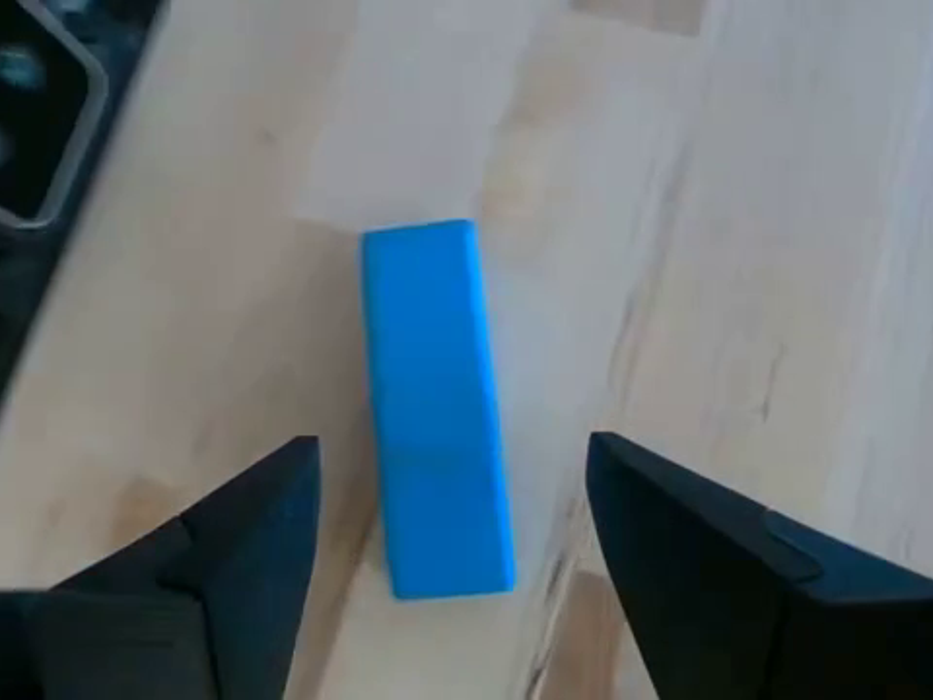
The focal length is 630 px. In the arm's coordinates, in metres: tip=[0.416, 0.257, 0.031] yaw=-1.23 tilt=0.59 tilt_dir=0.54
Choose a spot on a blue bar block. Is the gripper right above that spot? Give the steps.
Blue bar block: pixel (436, 405)
Where the gripper would land: (465, 463)
Offset right in the image ≈ -0.005 m
Offset up in the image ≈ 0.012 m
Image right, in the arm's axes = (cos(yaw), sin(yaw)) = (cos(-1.23), sin(-1.23)) = (0.334, -0.942)
Image up, in the arm's axes = (-sin(yaw), cos(yaw)) = (0.942, 0.334)
Move = offset right × image right + offset up × image up = -0.005 × (0.334, -0.942) + 0.012 × (0.942, 0.334) = (0.010, 0.009) m
New position = tip + move = (0.416, 0.257) + (0.010, 0.009) = (0.426, 0.266) m
Distance to move = √(0.010² + 0.009²) = 0.013 m
Lined up (within 0.02 m)? 0.013 < 0.02, so yes
